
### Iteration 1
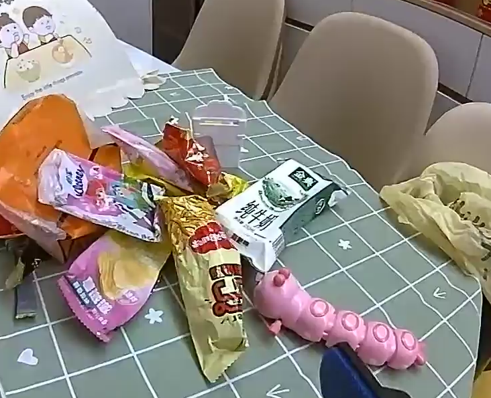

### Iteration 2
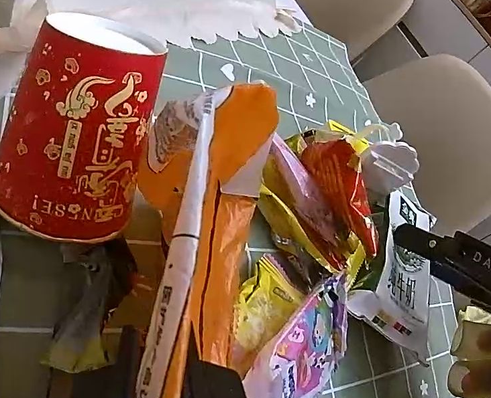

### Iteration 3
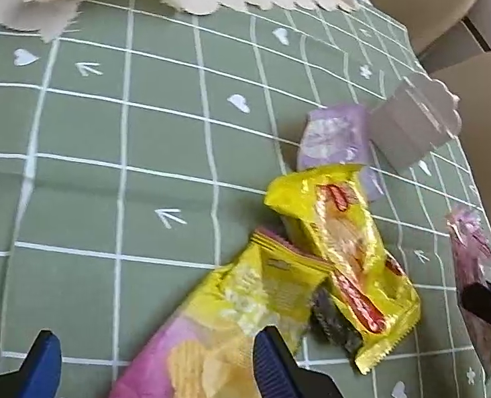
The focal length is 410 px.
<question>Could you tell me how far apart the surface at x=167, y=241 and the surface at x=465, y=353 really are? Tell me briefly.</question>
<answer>25.2 cm</answer>
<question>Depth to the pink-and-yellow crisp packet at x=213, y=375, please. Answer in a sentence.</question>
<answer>The pink-and-yellow crisp packet at x=213, y=375 sits about 15.7 cm away.</answer>
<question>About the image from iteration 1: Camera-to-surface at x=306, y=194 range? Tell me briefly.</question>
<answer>Looks like 40.6 cm.</answer>
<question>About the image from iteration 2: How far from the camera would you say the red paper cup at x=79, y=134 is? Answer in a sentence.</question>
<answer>That's 14.3 cm.</answer>
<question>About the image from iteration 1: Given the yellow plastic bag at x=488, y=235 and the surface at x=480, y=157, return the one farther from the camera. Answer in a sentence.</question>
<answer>The surface at x=480, y=157 is more distant.</answer>
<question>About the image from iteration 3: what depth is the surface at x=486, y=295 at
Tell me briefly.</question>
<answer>Depth: 22.4 cm.</answer>
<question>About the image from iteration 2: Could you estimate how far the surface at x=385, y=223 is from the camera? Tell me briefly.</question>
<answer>Close to 30.9 cm.</answer>
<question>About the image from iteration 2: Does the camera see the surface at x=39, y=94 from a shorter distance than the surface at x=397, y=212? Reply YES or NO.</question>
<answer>YES</answer>
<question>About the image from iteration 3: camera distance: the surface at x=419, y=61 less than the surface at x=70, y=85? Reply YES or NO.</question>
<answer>NO</answer>
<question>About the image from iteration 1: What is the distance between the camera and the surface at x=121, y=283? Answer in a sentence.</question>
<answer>It's about 29.7 cm away.</answer>
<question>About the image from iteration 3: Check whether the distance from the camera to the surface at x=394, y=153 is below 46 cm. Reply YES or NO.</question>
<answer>YES</answer>
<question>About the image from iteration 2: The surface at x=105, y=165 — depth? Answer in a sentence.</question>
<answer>I'd say 15.3 cm.</answer>
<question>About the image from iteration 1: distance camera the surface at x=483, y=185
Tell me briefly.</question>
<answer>46.6 cm.</answer>
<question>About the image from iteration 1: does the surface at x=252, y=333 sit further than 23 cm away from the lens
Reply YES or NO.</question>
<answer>YES</answer>
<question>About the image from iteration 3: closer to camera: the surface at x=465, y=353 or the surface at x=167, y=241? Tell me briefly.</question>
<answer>The surface at x=167, y=241.</answer>
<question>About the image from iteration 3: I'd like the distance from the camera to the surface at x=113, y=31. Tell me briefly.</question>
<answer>24.6 cm.</answer>
